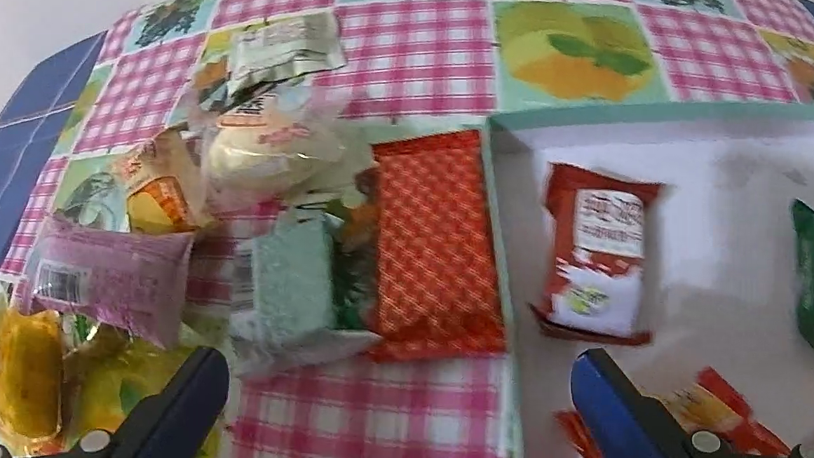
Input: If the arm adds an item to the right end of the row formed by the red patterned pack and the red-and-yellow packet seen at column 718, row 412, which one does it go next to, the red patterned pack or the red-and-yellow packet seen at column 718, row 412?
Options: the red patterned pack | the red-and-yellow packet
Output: the red-and-yellow packet
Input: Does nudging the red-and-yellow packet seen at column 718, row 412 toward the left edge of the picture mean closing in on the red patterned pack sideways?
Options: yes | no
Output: yes
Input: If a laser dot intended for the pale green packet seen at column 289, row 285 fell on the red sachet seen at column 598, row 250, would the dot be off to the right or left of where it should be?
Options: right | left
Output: right
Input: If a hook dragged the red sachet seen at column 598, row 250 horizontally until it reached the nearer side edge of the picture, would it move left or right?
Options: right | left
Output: right
